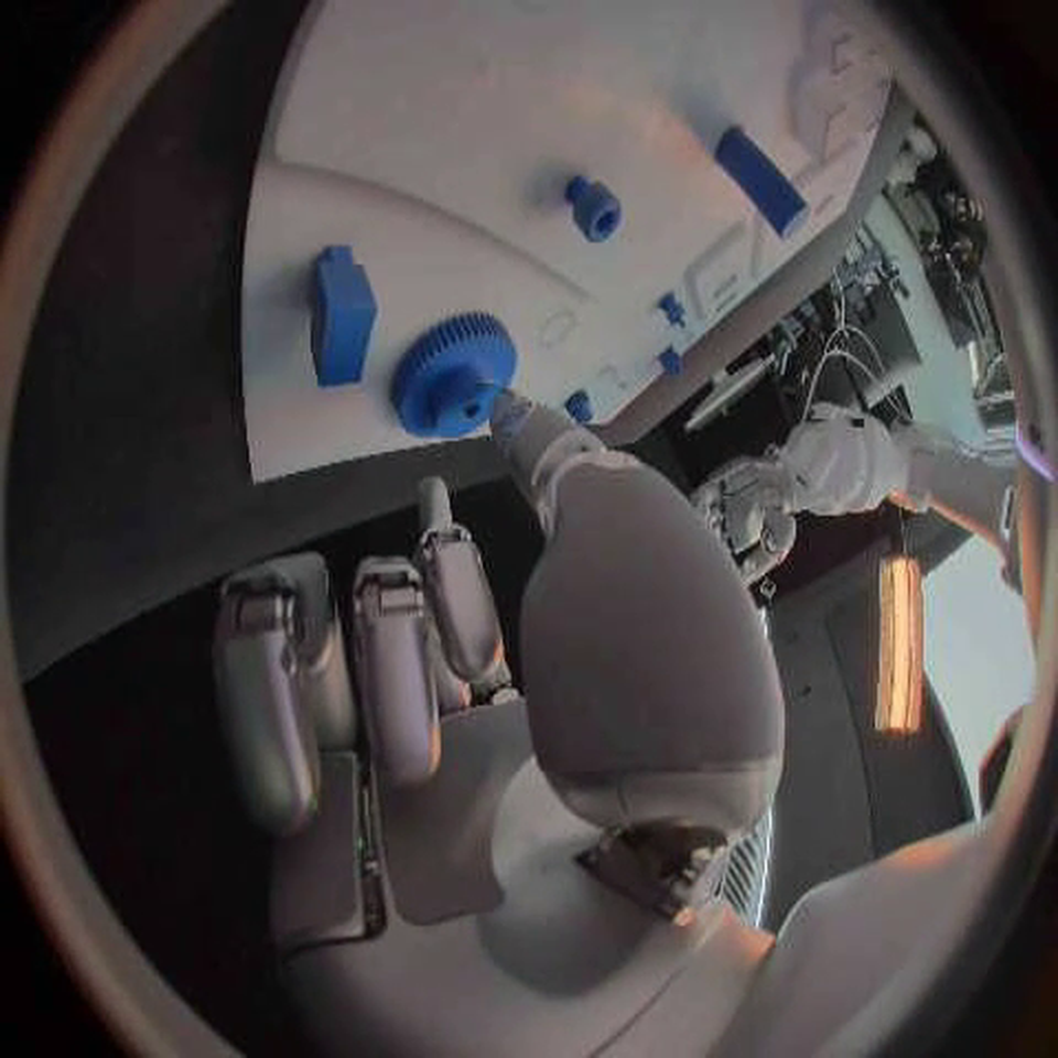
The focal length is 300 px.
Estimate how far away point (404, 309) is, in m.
0.095
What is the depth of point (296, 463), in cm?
12.3
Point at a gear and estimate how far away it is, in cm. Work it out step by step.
Pixel: (452, 375)
Edges: (417, 434), (488, 315)
Size in the image = sqrt((488 - 417)**2 + (434 - 315)**2) = 139 px
Physical size ~ 5.5 cm
Distance = focal length * physical size / size in the image = 300 * 5.5 / 139 = 11.9 cm
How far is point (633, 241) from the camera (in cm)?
11.2
